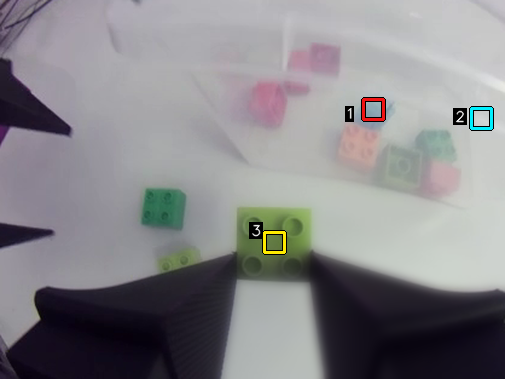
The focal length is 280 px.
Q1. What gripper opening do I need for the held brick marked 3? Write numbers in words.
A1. three centimetres

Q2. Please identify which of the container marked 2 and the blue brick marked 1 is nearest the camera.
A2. the container

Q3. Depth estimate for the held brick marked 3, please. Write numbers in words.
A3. eleven centimetres

